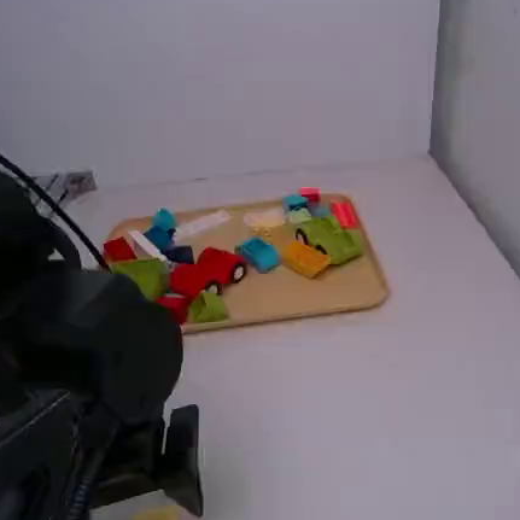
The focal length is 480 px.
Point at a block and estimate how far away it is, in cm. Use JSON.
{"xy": [209, 308], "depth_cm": 54.4}
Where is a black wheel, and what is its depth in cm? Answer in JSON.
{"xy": [238, 274], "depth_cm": 61.6}
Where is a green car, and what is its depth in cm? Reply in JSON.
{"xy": [321, 234], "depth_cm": 65.4}
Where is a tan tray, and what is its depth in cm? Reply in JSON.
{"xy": [281, 294], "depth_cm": 59.3}
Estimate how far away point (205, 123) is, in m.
0.83
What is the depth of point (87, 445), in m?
0.27
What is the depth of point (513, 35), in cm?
59.5
